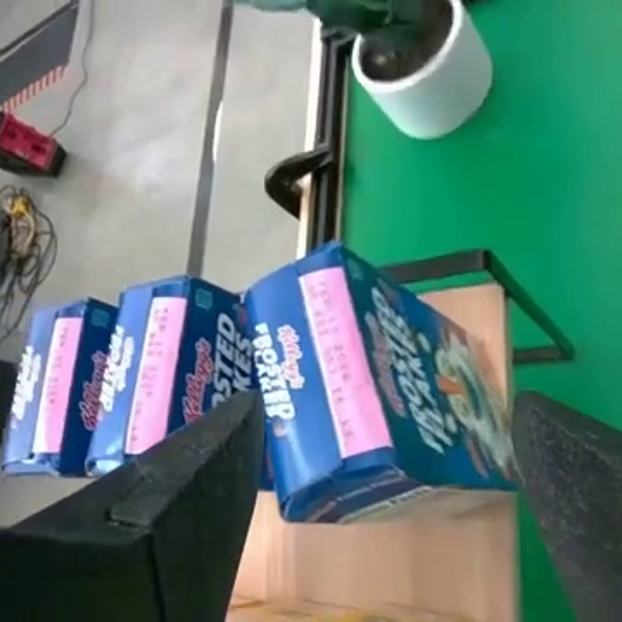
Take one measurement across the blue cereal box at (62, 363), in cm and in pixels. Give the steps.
Actual size: about 6.9 cm
Endpoints: (43, 472), (74, 302)
Size in the image = sqrt((74 - 43)^2 + (472 - 302)^2) = 173 px
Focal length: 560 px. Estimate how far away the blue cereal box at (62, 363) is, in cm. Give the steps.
Depth = focal length * actual size / size in the image = 560 * 6.9 / 173 = 22.3 cm
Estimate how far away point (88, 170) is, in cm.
252.3
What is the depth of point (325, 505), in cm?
15.6
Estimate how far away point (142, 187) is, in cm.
224.8
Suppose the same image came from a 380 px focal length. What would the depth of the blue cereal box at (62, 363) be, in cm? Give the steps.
Depth = focal length * actual size / size in the image = 380 * 6.9 / 173 = 15.2 cm
